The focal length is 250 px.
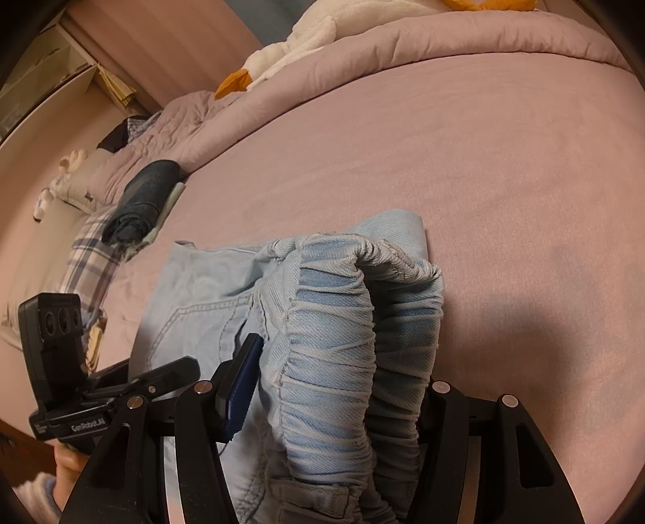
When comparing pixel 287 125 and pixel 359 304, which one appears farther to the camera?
pixel 287 125

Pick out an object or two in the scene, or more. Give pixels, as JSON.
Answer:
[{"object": "pants", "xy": [201, 290]}, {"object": "plaid cloth", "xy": [88, 258]}]

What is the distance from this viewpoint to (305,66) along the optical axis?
347 mm

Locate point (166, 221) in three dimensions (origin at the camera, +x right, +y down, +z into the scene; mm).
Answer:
(-355, -125, 478)

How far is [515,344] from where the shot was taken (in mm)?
78

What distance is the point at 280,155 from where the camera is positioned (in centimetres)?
30.2

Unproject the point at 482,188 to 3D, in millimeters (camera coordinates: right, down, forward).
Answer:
(99, -54, 123)

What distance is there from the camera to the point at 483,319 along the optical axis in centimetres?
9.2

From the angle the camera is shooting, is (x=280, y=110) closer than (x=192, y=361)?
No

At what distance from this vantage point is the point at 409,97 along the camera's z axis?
0.224m

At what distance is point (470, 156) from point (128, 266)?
0.716 m

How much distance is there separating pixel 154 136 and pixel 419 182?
1169mm

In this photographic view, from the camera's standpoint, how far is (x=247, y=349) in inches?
3.98

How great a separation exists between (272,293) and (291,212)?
12.2cm

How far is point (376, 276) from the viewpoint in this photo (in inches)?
3.42

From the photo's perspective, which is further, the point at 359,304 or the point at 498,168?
the point at 498,168

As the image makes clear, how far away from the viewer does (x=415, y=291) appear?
9.3 cm

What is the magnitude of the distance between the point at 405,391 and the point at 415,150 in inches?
7.00
